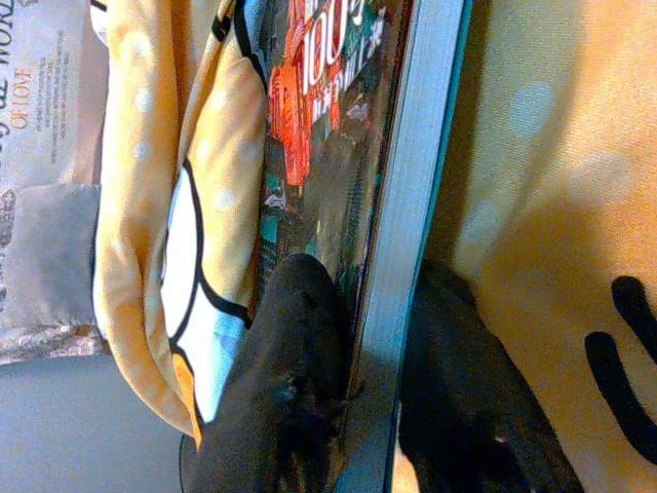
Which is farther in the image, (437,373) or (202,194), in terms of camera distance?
(202,194)

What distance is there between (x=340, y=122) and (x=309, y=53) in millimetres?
46

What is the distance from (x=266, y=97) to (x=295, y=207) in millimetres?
86

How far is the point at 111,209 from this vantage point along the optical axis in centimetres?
25.0

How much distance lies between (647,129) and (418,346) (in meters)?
0.05

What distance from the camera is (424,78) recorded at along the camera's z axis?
7.1 cm

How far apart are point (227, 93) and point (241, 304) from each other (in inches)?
4.26

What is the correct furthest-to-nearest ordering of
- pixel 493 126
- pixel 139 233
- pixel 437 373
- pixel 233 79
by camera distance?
pixel 139 233 → pixel 233 79 → pixel 493 126 → pixel 437 373

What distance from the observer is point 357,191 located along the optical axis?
0.09m

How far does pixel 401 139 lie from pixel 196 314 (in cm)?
18.3

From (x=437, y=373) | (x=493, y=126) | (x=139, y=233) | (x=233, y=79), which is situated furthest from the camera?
(x=139, y=233)

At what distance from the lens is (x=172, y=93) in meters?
0.23

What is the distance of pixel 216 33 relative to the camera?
0.690ft

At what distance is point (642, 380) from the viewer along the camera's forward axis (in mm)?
76

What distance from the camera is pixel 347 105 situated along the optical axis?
97 millimetres

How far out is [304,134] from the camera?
144mm

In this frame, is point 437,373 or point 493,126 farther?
point 493,126

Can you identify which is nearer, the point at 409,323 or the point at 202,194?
the point at 409,323

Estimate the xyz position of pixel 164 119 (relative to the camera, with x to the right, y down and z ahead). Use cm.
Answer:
(-9.1, -7.0, 23.2)

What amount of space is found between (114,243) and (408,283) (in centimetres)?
24.2

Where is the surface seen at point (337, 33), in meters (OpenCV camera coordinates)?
(0.003, -0.054, 0.106)

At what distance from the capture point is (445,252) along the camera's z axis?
102 millimetres

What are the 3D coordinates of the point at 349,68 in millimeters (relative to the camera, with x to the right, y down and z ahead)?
(5, -41, 96)
